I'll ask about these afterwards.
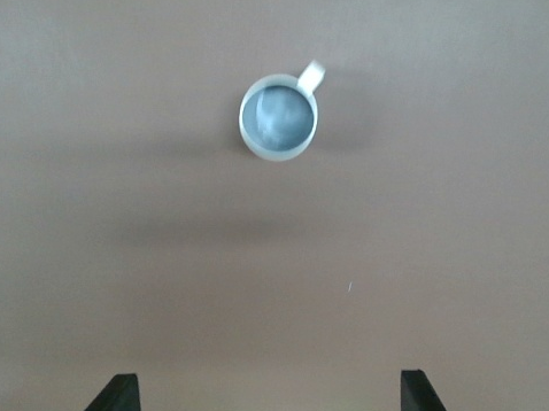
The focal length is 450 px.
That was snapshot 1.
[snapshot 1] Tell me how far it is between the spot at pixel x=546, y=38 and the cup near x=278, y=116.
The Euclidean distance from the spot at pixel x=546, y=38 to the cup near x=278, y=116 measures 0.329 m.
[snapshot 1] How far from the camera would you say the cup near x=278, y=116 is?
The estimated depth of the cup near x=278, y=116 from the camera is 0.555 m.
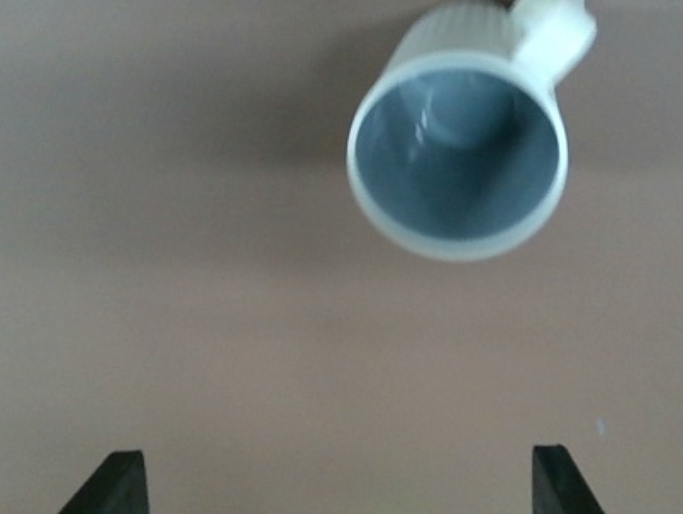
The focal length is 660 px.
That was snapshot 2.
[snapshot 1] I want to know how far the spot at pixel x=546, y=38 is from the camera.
The spot at pixel x=546, y=38 has a depth from the camera of 0.503 m.
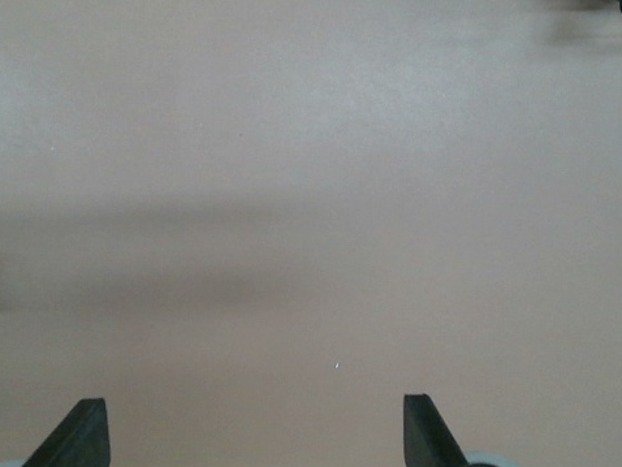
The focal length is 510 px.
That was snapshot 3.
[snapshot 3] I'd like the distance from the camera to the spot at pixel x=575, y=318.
The camera sees the spot at pixel x=575, y=318 at a depth of 0.641 m.
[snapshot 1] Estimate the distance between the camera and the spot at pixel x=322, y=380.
The spot at pixel x=322, y=380 sits 0.665 m from the camera.
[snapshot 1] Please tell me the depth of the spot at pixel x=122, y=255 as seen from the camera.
Along the camera's viewing axis, the spot at pixel x=122, y=255 is 0.641 m out.
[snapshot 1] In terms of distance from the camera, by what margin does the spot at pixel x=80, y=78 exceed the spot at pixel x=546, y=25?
Compared with the spot at pixel x=546, y=25, the spot at pixel x=80, y=78 is farther from the lens by 0.078 m.
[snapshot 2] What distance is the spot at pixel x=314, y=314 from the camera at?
Along the camera's viewing axis, the spot at pixel x=314, y=314 is 0.431 m out.
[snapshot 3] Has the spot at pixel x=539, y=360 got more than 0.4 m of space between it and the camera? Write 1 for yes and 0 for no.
1
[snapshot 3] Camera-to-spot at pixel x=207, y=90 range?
The camera depth at the spot at pixel x=207, y=90 is 0.580 m.
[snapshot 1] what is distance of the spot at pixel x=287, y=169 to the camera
The camera sees the spot at pixel x=287, y=169 at a depth of 0.581 m.
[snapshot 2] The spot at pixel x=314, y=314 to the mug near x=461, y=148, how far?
The straight-line distance between the spot at pixel x=314, y=314 and the mug near x=461, y=148 is 0.156 m.
